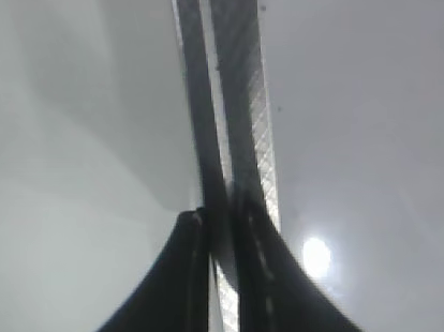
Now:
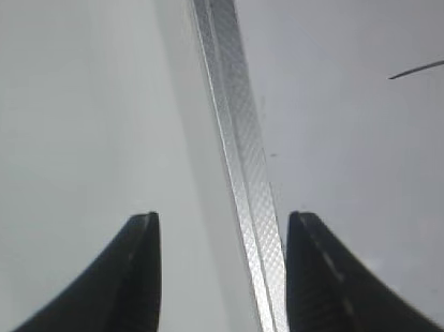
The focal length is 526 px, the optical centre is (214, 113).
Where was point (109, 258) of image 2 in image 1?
on the gripper
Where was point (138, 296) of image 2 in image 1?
on the gripper
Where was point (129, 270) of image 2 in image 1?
on the gripper
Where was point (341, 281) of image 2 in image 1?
on the gripper
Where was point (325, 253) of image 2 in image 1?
on the gripper
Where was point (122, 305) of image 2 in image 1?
on the gripper
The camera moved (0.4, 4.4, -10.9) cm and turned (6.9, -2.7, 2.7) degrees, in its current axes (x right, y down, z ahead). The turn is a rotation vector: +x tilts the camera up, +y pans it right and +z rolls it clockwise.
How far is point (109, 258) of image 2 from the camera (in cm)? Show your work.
Match in image 1: it moves with the camera, so can't triangulate
Estimated depth ≈ 9.4 cm
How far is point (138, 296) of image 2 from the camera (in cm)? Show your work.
Match in image 1: it moves with the camera, so can't triangulate
Estimated depth ≈ 9.1 cm
